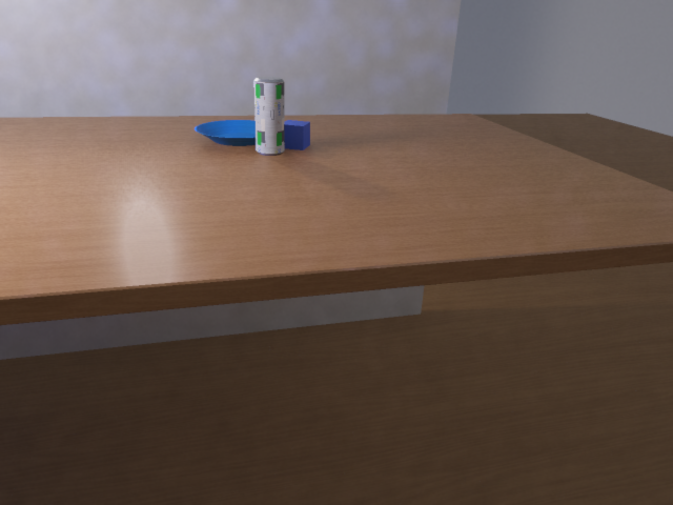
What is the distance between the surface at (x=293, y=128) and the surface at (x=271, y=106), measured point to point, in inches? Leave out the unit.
3.2
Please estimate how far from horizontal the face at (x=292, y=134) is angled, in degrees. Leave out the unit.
90
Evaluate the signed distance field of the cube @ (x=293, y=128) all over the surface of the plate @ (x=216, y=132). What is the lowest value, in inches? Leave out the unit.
0.5
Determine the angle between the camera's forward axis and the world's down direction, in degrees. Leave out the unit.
65
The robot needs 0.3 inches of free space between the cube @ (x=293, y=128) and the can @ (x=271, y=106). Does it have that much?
yep
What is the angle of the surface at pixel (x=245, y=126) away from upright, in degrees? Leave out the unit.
61
